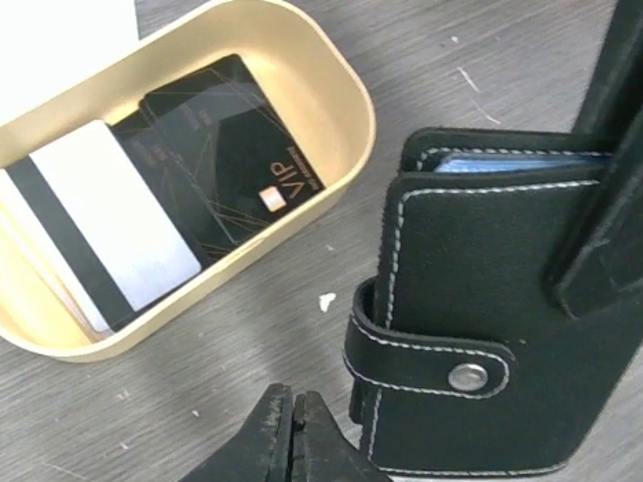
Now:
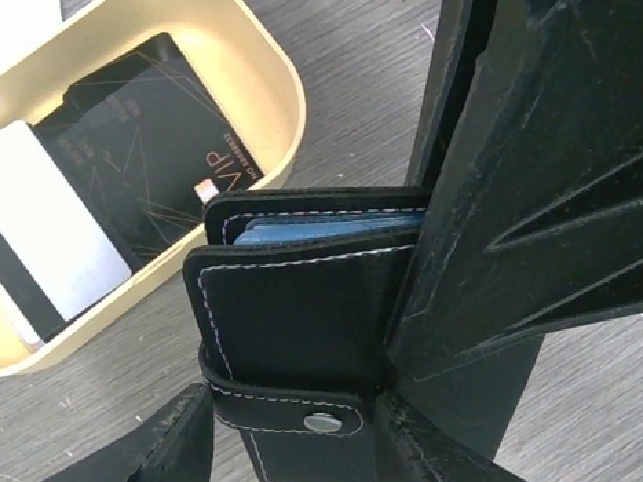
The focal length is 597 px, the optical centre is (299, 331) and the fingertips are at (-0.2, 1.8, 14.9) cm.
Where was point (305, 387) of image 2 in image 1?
[459, 335]
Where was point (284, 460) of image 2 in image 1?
[399, 433]
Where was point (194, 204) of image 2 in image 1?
[260, 207]
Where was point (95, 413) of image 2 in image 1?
[152, 407]
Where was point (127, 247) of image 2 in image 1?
[197, 243]
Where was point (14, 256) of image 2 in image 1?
[86, 245]
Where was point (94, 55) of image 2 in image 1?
[171, 68]
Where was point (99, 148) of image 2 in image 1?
[172, 151]
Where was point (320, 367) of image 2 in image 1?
[481, 309]
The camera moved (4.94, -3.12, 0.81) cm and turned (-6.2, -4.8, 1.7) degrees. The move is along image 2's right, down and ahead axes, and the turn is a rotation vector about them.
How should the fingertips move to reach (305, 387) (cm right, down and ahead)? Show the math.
Same point in image 1: (459, 335)
Lens distortion: small
Corrected for the turn = (459, 335) rotated by (6.2, 4.8, -1.7) degrees = (514, 264)
Shift in x = 514 - 305 = 209 px
Pixels from centre = 514 - 299 = 215 px
Depth = (focal length * move right - pixels from centre * move ahead) / shift = (597 * 4.94 - 215 * 0.81) / 209 = (2949.18 - 174.15) / 209 = 2775.03 / 209 = 13.3 cm
Right of the camera = (x - centre x) * depth / focal length = (305 - 299) * 13.3 / 597 = 0.1 cm
Down from the camera = (y - centre y) * depth / focal length = (387 - 331) * 13.3 / 597 = 1.2 cm
From the fingertips = (right, down, depth) - fingertips = (0.1, 1.2, 13.3) - (-0.2, 1.8, 14.9) = (0.3, -0.6, -1.6) cm
If I closed now, would that point be between the fingertips? maybe
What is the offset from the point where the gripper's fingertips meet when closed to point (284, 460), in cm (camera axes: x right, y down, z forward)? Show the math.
Same point in image 1: (399, 433)
Lens distortion: small
Corrected for the turn = (399, 433) rotated by (6.2, 4.8, -1.7) degrees = (452, 365)
Shift in x = 452 - 284 = 168 px
Pixels from centre = 452 - 299 = 153 px
Depth = (focal length * move right - pixels from centre * move ahead) / shift = (597 * 4.94 - 153 * 0.81) / 168 = (2949.18 - 123.93) / 168 = 2825.25 / 168 = 16.8 cm
Right of the camera = (x - centre x) * depth / focal length = (284 - 299) * 16.8 / 597 = -0.4 cm
Down from the camera = (y - centre y) * depth / focal length = (460 - 331) * 16.8 / 597 = 3.6 cm
From the fingertips = (right, down, depth) - fingertips = (-0.4, 3.6, 16.8) - (-0.2, 1.8, 14.9) = (-0.2, 1.8, 1.9) cm
If I closed now, would that point be between the fingertips? no
